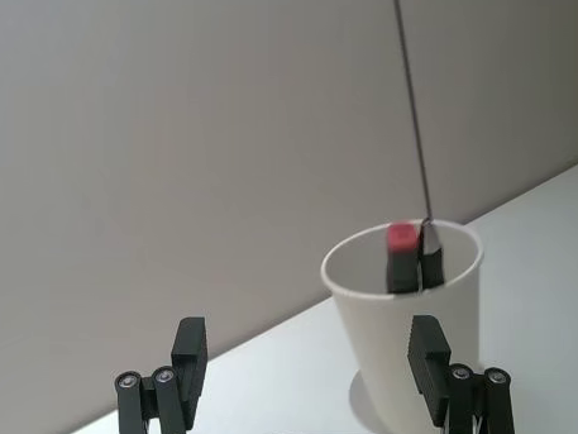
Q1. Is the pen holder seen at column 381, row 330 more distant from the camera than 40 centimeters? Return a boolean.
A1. False

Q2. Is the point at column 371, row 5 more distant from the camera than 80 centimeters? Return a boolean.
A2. False

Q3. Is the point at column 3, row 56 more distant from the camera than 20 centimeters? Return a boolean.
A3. True

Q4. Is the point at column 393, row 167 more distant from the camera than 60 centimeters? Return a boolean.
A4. False

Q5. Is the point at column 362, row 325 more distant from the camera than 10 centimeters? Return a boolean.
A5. True

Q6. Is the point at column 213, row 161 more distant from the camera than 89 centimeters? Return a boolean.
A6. False

